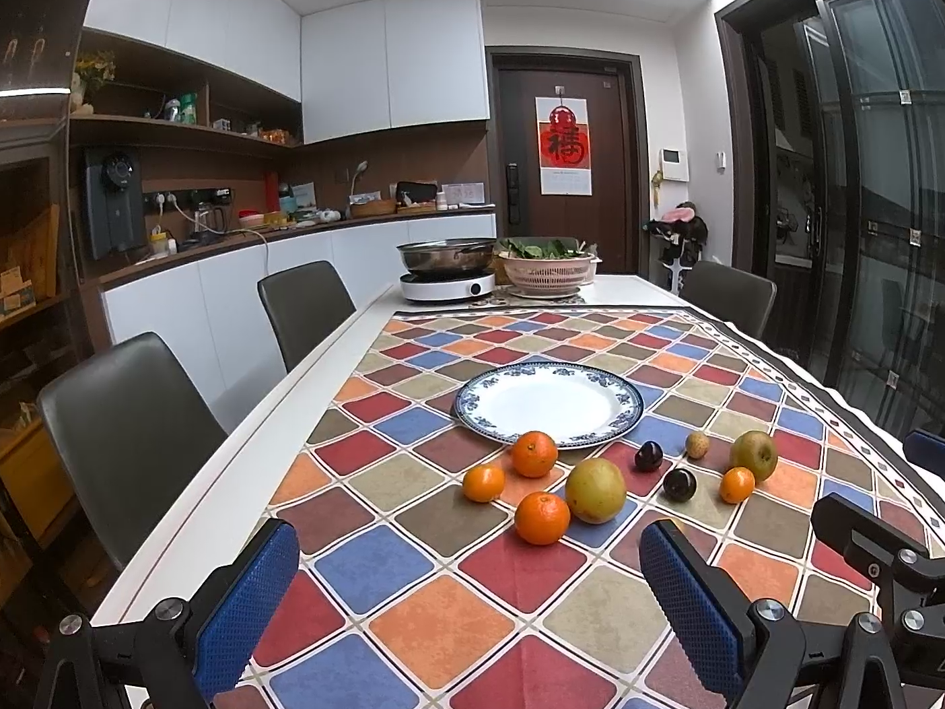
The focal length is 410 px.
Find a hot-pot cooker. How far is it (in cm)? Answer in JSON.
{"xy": [448, 273], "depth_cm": 99.2}
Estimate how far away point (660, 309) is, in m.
0.904
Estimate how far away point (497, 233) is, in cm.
206.5
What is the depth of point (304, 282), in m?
1.035
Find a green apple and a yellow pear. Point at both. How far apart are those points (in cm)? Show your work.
Green apple: at (753, 454), depth ≈ 30.2 cm
Yellow pear: at (596, 489), depth ≈ 28.5 cm
Offset across the image ≈ 16.1 cm
Depth offset = 30.2 − 28.5 = 1.7 cm
Total distance = √(offset across the image² + depth offset²) = √(16.1² + 1.7²) = 16.2 cm
